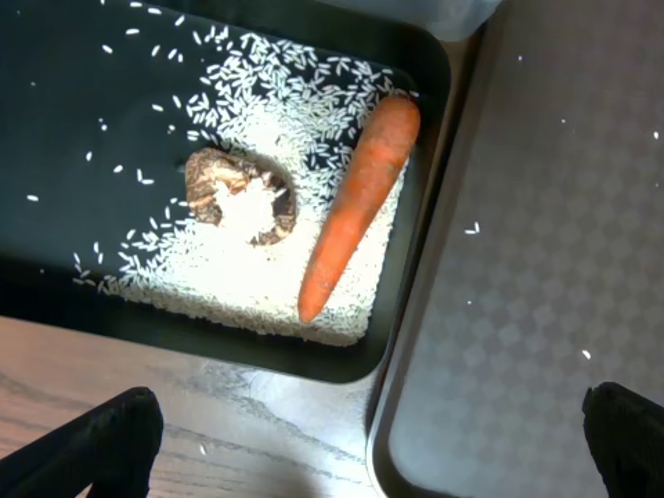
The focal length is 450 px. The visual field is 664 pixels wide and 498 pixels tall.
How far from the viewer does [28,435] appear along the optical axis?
287mm

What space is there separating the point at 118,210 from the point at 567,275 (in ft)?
0.88

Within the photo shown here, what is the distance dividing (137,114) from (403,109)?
15.0cm

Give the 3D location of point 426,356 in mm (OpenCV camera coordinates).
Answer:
(58, 65, 270)

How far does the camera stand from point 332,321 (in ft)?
0.88

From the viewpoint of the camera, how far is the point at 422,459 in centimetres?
27.7

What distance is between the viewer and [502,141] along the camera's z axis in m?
0.26

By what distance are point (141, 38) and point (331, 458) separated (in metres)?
0.27

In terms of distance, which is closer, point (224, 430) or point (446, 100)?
point (446, 100)

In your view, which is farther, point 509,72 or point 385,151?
point 509,72

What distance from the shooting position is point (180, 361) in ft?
0.92

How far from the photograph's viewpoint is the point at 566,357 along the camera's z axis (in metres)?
0.27

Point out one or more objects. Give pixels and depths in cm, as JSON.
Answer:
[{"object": "orange carrot", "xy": [357, 208], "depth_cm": 24.0}, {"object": "black tray", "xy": [11, 166], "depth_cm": 26.8}, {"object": "brown food scrap", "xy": [206, 179], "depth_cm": 24.1}]

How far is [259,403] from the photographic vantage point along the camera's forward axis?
28.1cm

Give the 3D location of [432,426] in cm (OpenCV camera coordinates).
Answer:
(6.3, 11.1, 27.4)

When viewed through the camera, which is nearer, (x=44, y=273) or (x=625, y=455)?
(x=625, y=455)

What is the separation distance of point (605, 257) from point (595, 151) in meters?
0.07

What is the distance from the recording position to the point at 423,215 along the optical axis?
0.856 feet
